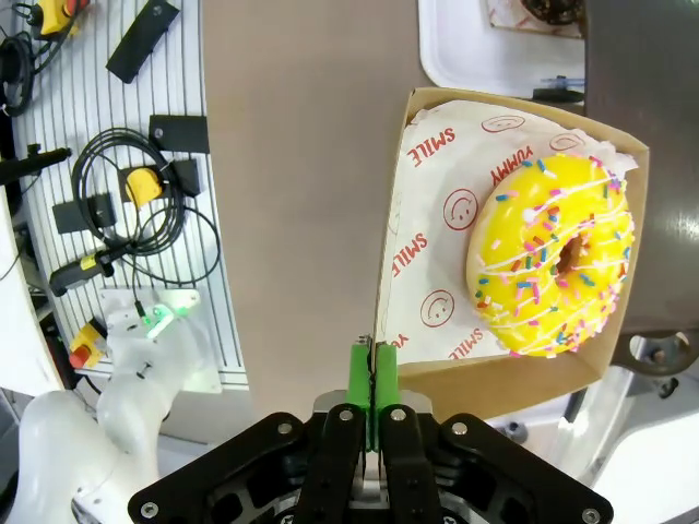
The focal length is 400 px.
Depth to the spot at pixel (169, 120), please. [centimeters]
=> 55.7 cm
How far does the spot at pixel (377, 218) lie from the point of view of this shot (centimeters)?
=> 47.7 cm
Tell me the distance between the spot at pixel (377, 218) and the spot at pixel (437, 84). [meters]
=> 0.175 m
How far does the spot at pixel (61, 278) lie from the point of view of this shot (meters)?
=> 0.641 m
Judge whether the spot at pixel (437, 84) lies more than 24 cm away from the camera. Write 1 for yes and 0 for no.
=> 1
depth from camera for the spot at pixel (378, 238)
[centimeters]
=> 48.7 cm
